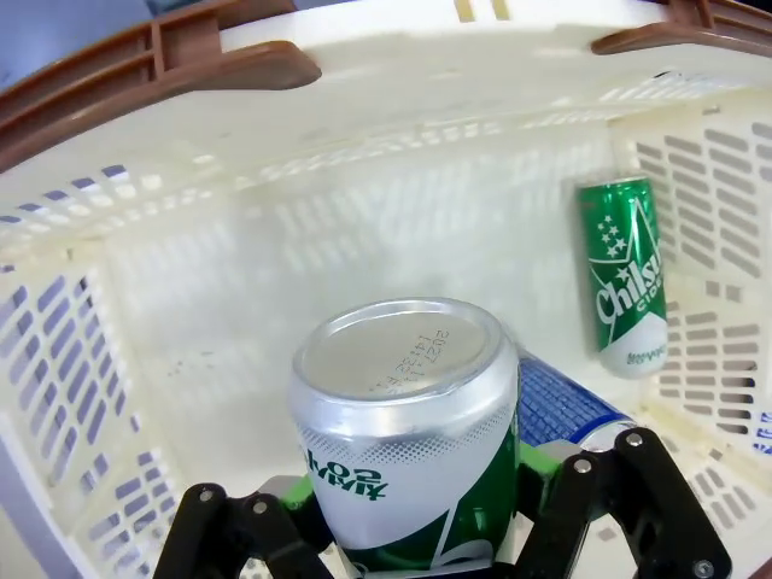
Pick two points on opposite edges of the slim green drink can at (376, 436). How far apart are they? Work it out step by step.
Physical size: about 4.7 cm
Opposite edges: (300, 440), (514, 429)
Size in the image = sqrt((514 - 300)^2 + (440 - 429)^2) = 214 px
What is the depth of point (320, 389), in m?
0.087
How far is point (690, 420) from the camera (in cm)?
25.8
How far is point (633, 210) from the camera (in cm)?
23.6
